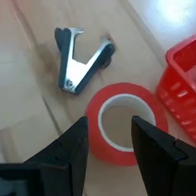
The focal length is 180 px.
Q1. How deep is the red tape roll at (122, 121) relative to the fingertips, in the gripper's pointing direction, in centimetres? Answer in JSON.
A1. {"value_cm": 4.1}

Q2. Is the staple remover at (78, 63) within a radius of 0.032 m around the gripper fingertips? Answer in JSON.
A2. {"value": false}

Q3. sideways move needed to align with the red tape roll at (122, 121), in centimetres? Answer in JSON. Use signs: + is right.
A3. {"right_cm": 1.2}

